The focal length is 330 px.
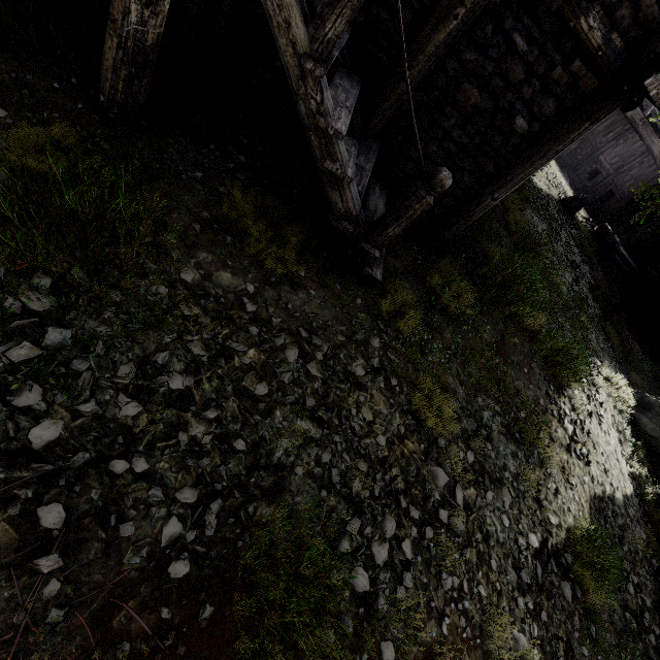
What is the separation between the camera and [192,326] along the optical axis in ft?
10.5

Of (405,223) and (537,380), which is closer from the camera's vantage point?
(405,223)

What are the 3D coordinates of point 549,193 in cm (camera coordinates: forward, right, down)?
(1537, 1020, -636)

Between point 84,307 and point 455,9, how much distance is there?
5.53 meters

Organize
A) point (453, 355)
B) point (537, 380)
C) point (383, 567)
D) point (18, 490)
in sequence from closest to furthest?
1. point (18, 490)
2. point (383, 567)
3. point (453, 355)
4. point (537, 380)

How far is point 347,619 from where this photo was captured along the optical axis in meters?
2.87

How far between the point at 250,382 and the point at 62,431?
149 cm

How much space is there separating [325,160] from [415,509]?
13.7 feet

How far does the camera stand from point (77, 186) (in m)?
2.78

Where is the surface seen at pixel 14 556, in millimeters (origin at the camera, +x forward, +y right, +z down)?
(1956, -1867, 1342)

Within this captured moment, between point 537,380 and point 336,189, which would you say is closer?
point 336,189

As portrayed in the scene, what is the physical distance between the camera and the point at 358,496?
3.49 meters

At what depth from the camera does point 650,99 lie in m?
4.37

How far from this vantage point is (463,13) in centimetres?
422

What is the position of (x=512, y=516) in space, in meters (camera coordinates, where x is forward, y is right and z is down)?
(4.89, 2.70, 2.76)

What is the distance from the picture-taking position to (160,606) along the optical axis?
222cm

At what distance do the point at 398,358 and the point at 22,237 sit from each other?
14.2 ft

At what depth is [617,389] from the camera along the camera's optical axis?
952 centimetres

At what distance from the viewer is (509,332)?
666 cm

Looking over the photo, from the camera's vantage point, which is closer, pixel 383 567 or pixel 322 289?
pixel 383 567

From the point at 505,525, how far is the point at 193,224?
5.74 meters

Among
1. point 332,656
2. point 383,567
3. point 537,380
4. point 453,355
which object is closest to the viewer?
point 332,656

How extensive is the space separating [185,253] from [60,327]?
140 centimetres
